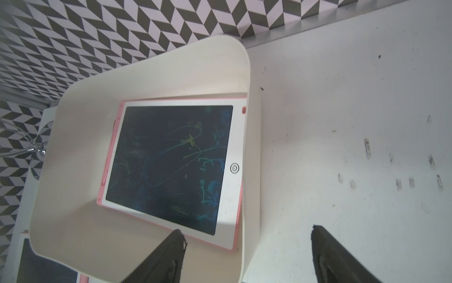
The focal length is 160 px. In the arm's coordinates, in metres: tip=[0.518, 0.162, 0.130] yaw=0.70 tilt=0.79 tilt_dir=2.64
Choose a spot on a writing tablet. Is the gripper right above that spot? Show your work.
Writing tablet: at (168, 166)
Going straight down, the gripper lands at: (266, 213)
Offset right in the image ≈ -0.146 m
Offset up in the image ≈ 0.059 m
Image right, in the arm's axes = (cos(yaw), sin(yaw)) = (cos(0.70), sin(0.70)) = (0.765, 0.644)
Image up, in the arm's axes = (-sin(yaw), cos(yaw)) = (-0.644, 0.765)
Move = offset right × image right + offset up × image up = -0.146 × (0.765, 0.644) + 0.059 × (-0.644, 0.765) = (-0.150, -0.049) m
Goal = tip + move = (0.518, 0.162) + (-0.150, -0.049) = (0.368, 0.113) m
Length of the move = √((-0.150)² + (-0.049)²) = 0.158 m
Lined up (within 0.02 m)? 0.158 ≥ 0.02, so no
